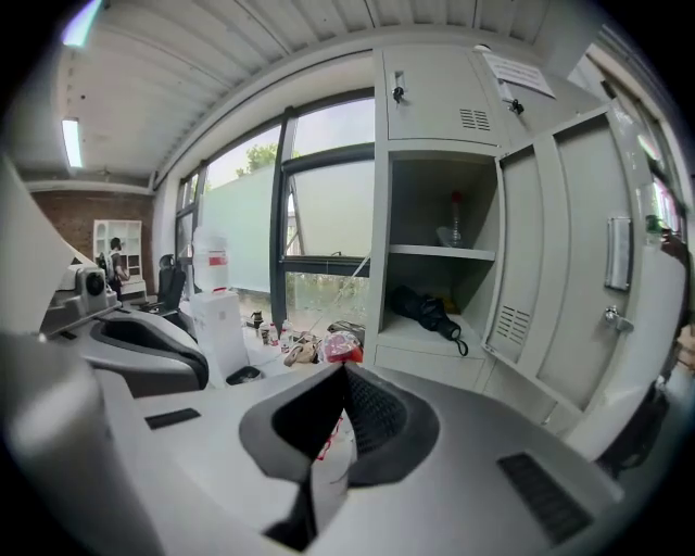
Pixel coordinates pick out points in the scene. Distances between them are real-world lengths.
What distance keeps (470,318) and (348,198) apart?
43.98 inches

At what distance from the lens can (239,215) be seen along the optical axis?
1520mm

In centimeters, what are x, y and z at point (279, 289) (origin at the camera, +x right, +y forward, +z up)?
(-58.8, 135.6, -9.0)

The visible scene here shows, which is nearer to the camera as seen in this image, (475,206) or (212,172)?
(475,206)

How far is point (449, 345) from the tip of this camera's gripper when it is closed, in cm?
33.1

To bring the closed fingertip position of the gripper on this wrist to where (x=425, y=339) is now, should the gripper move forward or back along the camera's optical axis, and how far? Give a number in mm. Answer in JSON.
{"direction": "forward", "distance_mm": 241}

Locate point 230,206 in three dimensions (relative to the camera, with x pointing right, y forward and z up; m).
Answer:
(-1.345, 1.566, 0.831)

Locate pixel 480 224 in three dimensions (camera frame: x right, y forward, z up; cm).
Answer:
(38.5, 38.7, 15.9)

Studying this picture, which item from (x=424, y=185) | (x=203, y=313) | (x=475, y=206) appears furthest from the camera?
(x=203, y=313)

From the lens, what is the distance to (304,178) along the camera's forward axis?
1.26 m

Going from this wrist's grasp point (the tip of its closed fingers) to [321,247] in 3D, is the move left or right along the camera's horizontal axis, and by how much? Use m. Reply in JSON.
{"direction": "left", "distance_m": 0.204}

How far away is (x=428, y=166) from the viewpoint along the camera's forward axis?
340mm

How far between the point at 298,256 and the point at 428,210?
3.253ft

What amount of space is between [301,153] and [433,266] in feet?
4.64

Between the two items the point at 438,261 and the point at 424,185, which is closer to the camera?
the point at 424,185

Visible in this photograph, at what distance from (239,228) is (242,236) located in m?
0.11

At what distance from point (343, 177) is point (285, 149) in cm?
61.1

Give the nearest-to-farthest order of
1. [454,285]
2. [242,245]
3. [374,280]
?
[374,280] → [454,285] → [242,245]

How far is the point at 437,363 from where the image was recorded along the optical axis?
330mm

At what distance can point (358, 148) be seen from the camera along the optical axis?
100.1cm

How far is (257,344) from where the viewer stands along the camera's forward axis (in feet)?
4.03

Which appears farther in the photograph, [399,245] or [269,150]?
[269,150]

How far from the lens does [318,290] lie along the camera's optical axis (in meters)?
1.37

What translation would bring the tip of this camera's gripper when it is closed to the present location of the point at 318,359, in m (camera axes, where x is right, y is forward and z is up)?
(-0.192, 0.947, -0.505)

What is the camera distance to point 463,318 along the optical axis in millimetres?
482

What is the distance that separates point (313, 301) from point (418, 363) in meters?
1.16

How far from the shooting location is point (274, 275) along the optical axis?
4.275 feet
